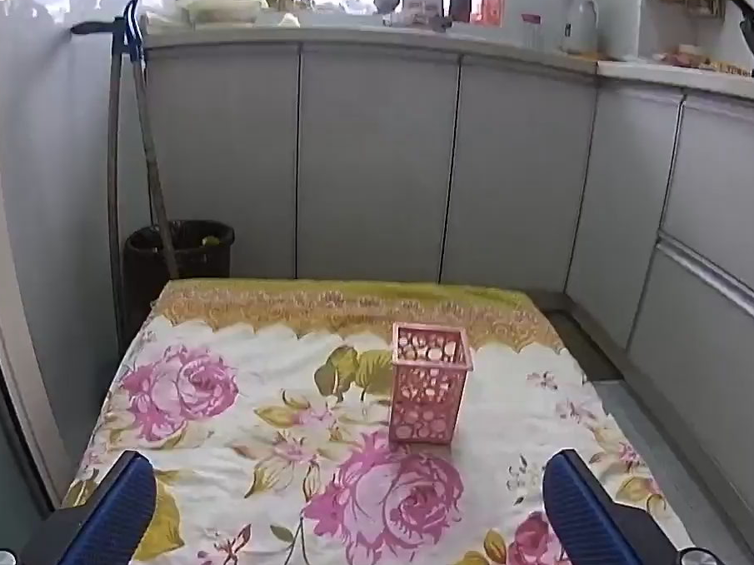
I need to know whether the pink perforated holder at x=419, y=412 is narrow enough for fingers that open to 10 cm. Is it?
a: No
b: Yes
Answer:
b: Yes
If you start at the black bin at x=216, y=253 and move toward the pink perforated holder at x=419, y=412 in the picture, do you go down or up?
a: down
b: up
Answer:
a: down
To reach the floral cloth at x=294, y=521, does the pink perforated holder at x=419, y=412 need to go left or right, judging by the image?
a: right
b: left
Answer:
b: left
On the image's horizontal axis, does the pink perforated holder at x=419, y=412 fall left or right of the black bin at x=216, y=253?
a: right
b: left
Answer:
a: right
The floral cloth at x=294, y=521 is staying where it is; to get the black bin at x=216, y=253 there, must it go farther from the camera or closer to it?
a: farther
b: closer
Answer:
b: closer
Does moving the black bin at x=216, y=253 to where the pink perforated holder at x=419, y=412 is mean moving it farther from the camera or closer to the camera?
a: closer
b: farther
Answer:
a: closer
